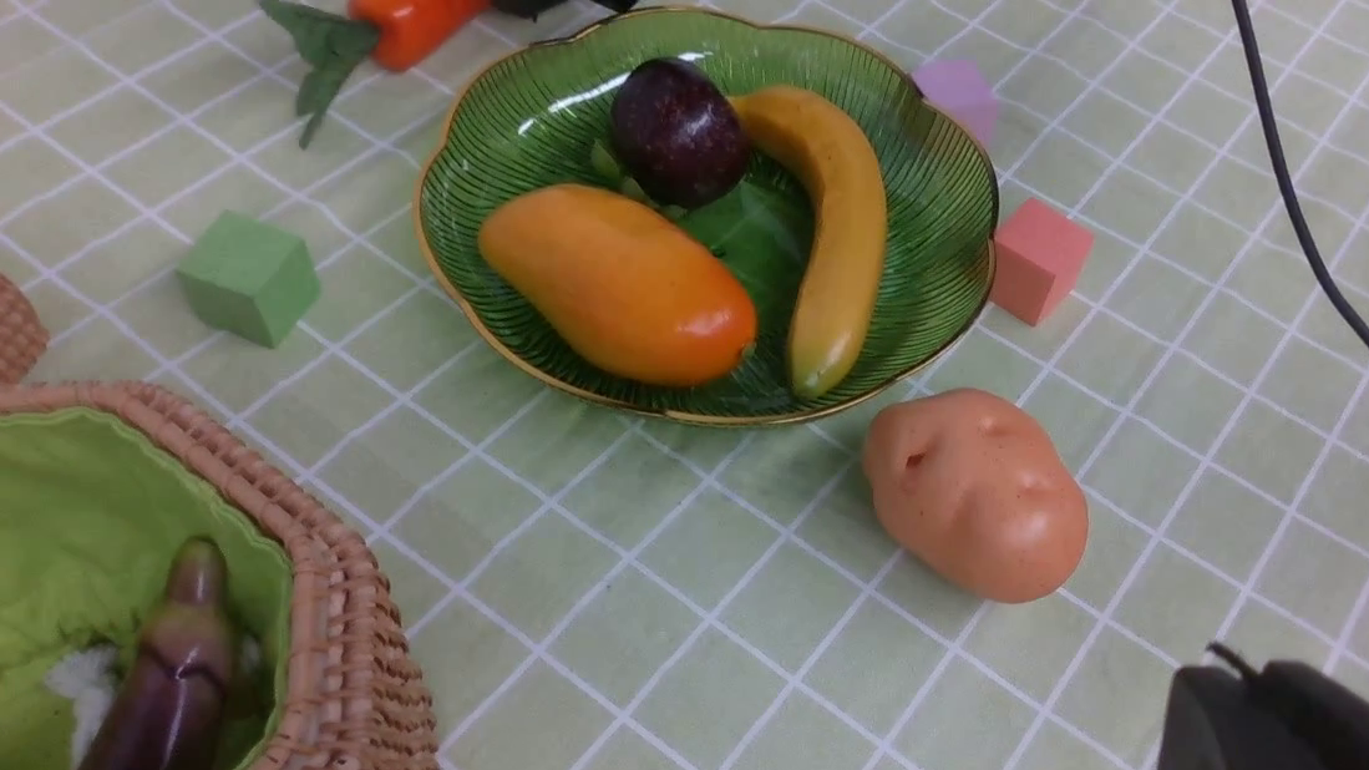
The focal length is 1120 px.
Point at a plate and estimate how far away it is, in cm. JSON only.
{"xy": [528, 116], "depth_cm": 51.8}
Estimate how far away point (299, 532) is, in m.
0.28
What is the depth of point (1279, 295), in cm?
55.3
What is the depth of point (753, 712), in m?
0.40
